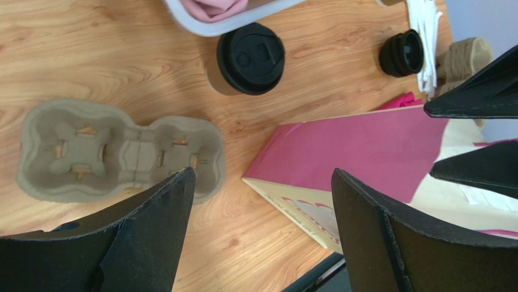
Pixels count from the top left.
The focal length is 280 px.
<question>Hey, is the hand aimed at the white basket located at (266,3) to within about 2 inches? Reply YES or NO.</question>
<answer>YES</answer>
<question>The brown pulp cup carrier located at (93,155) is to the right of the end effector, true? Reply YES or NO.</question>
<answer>NO</answer>
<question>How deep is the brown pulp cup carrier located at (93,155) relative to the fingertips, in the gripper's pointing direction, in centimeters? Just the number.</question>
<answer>11.3</answer>
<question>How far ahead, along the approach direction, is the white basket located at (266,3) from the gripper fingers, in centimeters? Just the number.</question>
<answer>26.2</answer>
